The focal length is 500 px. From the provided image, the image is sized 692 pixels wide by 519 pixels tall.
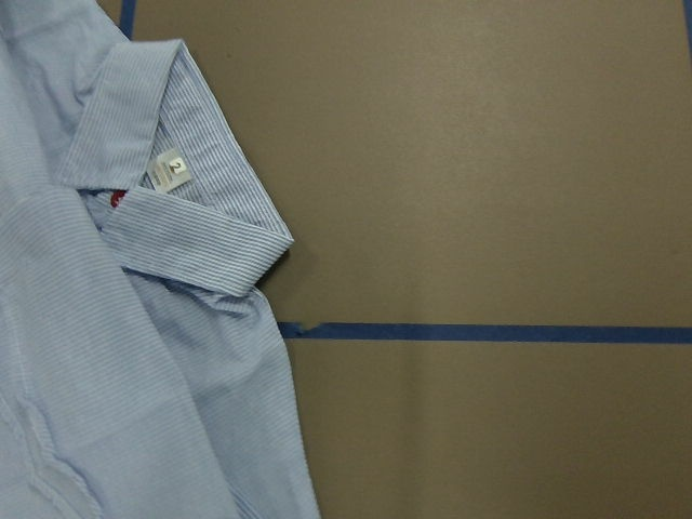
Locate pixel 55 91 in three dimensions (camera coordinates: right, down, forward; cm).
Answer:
(-19.5, -11.1, 33.3)

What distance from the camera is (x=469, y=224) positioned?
12.30 inches

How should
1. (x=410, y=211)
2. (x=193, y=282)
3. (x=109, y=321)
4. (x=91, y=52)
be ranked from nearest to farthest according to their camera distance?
(x=109, y=321) → (x=193, y=282) → (x=410, y=211) → (x=91, y=52)

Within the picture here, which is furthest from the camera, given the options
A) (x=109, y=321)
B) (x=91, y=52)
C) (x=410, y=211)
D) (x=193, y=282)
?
(x=91, y=52)

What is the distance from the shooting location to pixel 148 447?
258 millimetres

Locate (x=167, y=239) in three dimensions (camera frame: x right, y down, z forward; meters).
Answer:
(-0.109, -0.011, 0.303)

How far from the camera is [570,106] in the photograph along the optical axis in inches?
12.97

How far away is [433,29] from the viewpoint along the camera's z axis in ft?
1.124

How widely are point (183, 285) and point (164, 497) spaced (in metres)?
0.115

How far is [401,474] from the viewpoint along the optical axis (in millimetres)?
281

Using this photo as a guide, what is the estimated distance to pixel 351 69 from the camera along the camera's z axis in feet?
1.103

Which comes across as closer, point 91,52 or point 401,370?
point 401,370

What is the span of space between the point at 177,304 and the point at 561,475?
24.1 centimetres

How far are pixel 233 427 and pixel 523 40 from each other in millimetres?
311

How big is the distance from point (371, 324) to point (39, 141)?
9.35 inches

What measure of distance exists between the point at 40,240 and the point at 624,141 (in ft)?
1.183

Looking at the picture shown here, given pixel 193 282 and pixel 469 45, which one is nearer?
pixel 193 282

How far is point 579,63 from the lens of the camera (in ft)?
1.104

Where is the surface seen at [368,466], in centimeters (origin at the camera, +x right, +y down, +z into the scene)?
(1.2, 11.8, 28.2)

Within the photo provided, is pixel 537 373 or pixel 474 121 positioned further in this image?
pixel 474 121

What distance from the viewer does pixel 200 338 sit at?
0.955 feet

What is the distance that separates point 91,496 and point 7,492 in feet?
0.165

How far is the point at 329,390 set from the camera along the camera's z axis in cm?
29.1
